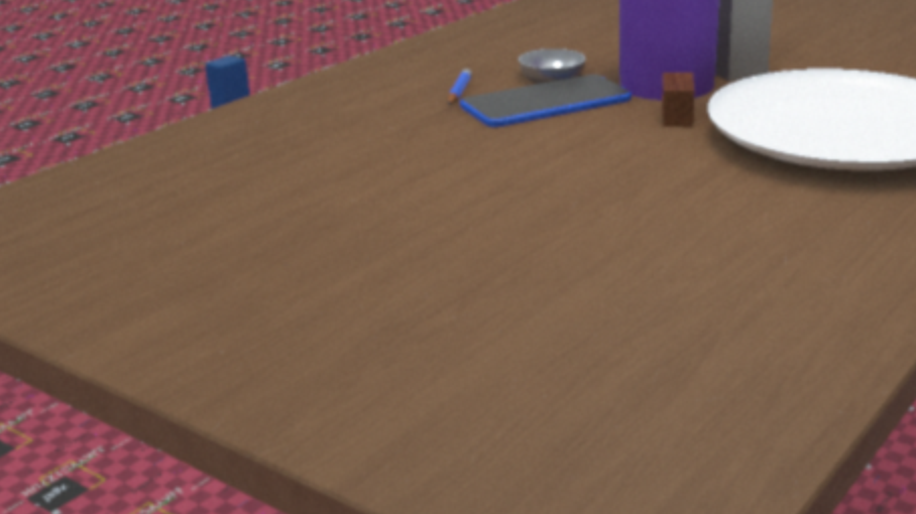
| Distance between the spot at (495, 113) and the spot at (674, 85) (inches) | 6.4 inches |
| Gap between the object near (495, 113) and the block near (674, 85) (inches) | 1.3 inches |
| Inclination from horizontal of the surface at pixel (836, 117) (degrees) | 0 deg |
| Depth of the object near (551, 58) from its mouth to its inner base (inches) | 0.6 inches |
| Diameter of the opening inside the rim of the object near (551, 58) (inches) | 2.5 inches |
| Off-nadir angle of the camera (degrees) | 64 deg |
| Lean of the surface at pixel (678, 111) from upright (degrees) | 0 deg |
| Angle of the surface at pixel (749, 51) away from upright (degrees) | 0 deg |
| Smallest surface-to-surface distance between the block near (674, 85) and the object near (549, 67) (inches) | 4.2 inches |
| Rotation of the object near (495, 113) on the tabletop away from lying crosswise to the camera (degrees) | 24 deg |
